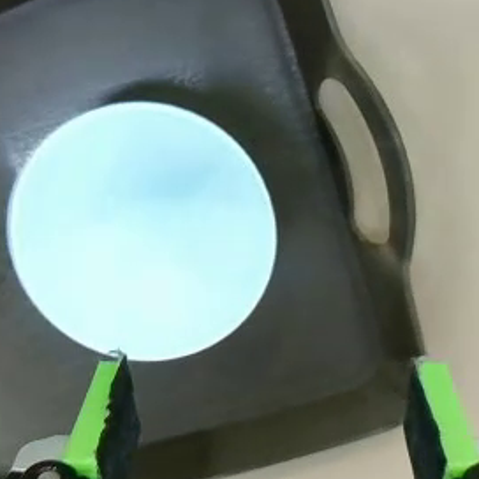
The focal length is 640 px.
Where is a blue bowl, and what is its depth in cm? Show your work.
Location: (141, 231)
Edges: (17, 274), (268, 190)
Size in pixels = √((268 − 17)² + (274 − 190)²) = 265 px
True size ≈ 11.6 cm
Depth = focal length × true size / size in pixels = 640 × 11.6 / 265 = 28.0 cm
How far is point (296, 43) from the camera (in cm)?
29.9
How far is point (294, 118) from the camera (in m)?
0.310
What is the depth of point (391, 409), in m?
0.334
